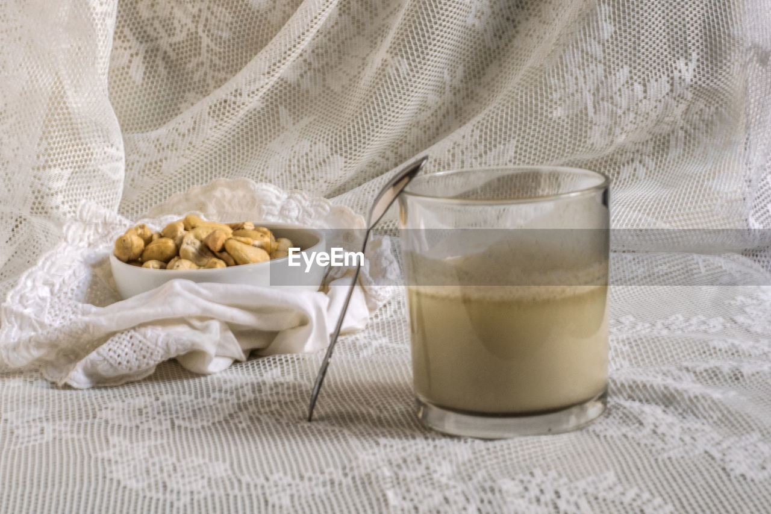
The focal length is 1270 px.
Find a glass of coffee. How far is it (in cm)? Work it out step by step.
Location: (508, 299)
Endpoints: (506, 169), (511, 435)
Apparent size = √((511 − 506)² + (435 − 169)²) = 266 px
True size ≈ 10.1 cm
Depth = focal length × true size ÷ apparent size = 1270 × 10.1 ÷ 266 = 48.2 cm
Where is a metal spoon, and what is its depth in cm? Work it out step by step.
Location: (372, 219)
Endpoints: (308, 418), (423, 156)
Apparent size = √((423 − 308)² + (418 − 156)²) = 286 px
True size ≈ 11.4 cm
Depth = focal length × true size ÷ apparent size = 1270 × 11.4 ÷ 286 = 50.6 cm
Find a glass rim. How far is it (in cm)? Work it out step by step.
Location: (509, 169)
Endpoints: (402, 190), (610, 181)
Apparent size = √((610 − 402)² + (190 − 181)²) = 208 px
True size ≈ 7.8 cm
Depth = focal length × true size ÷ apparent size = 1270 × 7.8 ÷ 208 = 47.6 cm
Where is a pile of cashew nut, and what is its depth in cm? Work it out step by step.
Location: (198, 245)
Endpoints: (115, 247), (291, 242)
Apparent size = √((291 − 115)² + (247 − 242)²) = 176 px
True size ≈ 8.5 cm
Depth = focal length × true size ÷ apparent size = 1270 × 8.5 ÷ 176 = 61.3 cm
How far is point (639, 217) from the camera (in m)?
0.728
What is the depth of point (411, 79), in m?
0.778
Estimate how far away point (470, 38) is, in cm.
78.8
